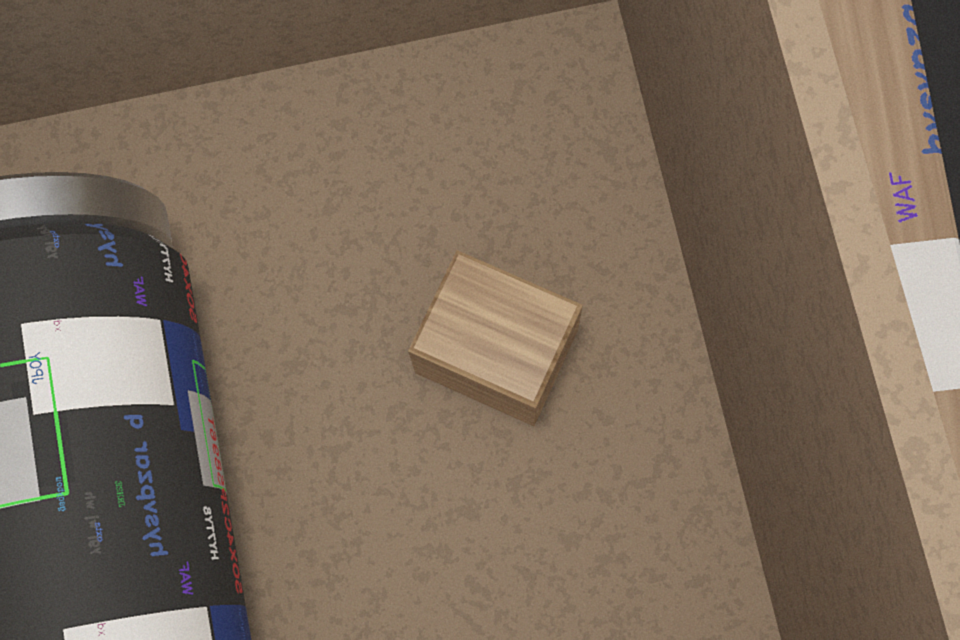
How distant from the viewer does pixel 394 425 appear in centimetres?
44.8

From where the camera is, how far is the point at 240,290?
1.508ft

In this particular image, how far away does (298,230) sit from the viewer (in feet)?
1.522

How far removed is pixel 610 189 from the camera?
46.5 centimetres

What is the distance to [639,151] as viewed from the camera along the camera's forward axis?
18.42 inches

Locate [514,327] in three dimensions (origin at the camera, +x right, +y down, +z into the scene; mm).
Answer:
(10, 2, 419)

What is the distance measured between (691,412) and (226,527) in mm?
148

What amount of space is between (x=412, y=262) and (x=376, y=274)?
0.012 metres

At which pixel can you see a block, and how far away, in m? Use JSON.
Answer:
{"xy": [495, 337], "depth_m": 0.419}

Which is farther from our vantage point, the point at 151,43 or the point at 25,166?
the point at 25,166

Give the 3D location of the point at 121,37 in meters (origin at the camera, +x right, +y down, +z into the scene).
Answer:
(-0.108, -0.085, 0.434)

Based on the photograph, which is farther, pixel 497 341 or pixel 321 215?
pixel 321 215

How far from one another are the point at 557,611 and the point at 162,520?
0.420ft

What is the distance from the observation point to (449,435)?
44.7 centimetres

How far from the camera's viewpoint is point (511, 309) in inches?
16.56

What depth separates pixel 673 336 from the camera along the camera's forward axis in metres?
0.453

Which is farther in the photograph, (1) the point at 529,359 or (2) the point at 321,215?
(2) the point at 321,215

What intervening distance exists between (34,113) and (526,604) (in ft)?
0.735
